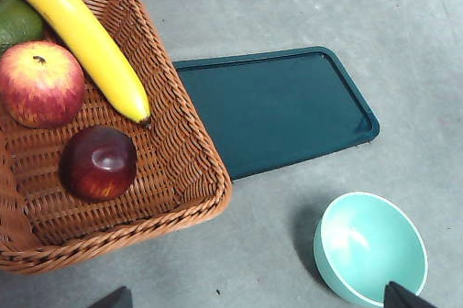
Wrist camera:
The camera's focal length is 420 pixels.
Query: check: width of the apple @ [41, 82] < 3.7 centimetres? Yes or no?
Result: No.
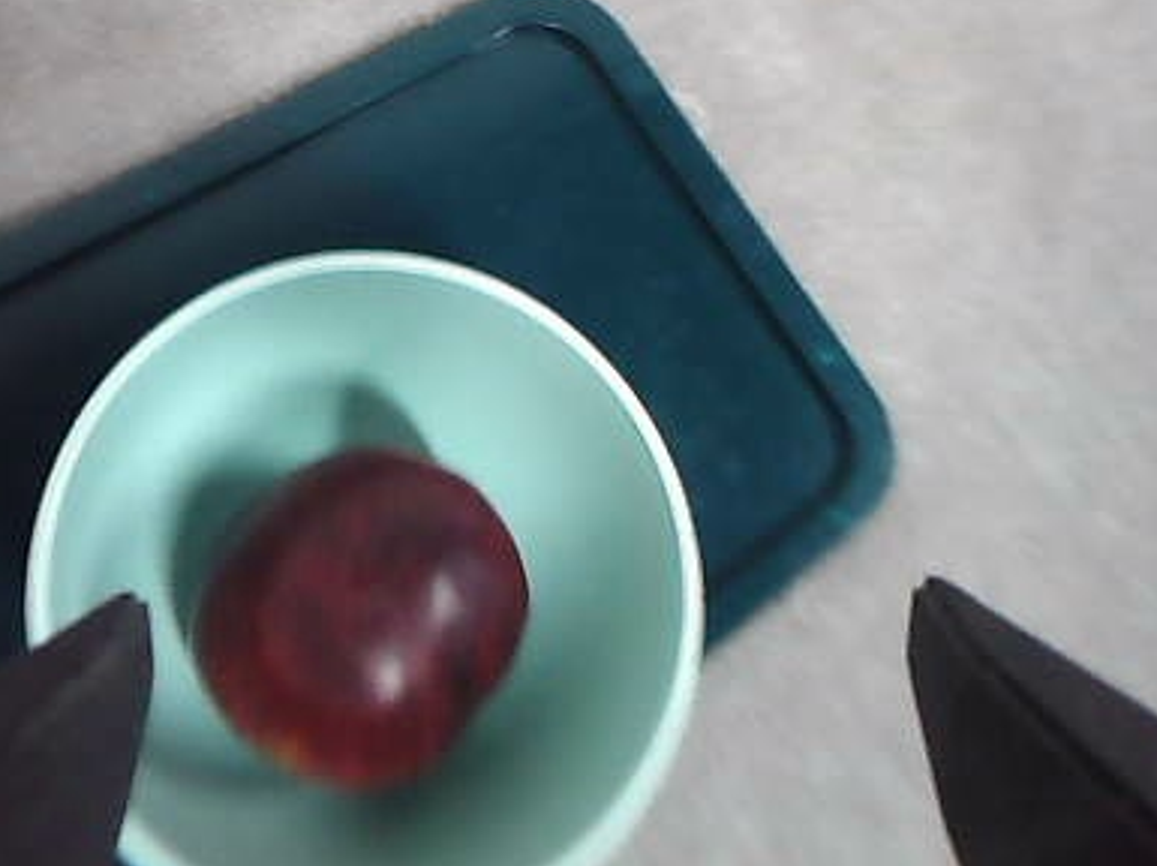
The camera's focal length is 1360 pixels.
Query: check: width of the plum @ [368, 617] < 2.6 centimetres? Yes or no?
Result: No.
